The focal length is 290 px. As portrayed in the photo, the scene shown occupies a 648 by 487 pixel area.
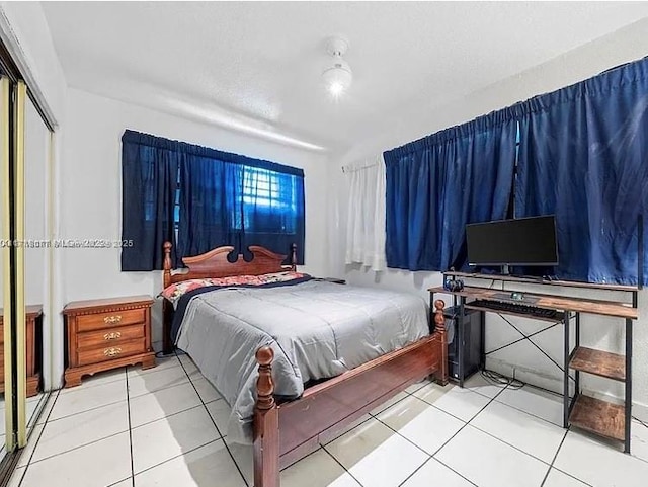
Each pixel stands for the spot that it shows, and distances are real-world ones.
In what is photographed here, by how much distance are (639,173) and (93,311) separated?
4.11 m

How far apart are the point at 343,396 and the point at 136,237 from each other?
8.60ft

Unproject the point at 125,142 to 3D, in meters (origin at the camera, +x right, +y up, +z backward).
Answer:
(-2.02, 1.03, -2.94)

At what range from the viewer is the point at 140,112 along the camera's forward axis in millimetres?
3078

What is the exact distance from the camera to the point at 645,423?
1.86 metres

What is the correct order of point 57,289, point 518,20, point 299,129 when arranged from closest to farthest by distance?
1. point 518,20
2. point 57,289
3. point 299,129

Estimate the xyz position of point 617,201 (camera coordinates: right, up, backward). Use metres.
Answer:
(1.94, 0.28, -1.92)

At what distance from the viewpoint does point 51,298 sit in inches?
89.5

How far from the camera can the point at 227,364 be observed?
166cm

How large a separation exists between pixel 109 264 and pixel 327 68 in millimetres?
2751

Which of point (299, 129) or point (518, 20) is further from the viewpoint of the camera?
point (299, 129)

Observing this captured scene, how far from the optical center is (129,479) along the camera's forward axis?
1436mm

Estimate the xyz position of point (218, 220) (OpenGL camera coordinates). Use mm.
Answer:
(-1273, 280, -3486)

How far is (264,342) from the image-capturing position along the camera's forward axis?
149 cm

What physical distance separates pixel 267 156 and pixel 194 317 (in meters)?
2.46

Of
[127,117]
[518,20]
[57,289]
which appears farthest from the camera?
[127,117]

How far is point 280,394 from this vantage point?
4.54ft

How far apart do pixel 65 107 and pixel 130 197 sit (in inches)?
35.1

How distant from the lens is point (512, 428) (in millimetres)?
1837

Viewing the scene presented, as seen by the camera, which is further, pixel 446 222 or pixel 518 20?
pixel 446 222

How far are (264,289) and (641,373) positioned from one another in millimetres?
2915

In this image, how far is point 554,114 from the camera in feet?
7.25

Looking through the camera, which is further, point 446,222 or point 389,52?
point 446,222
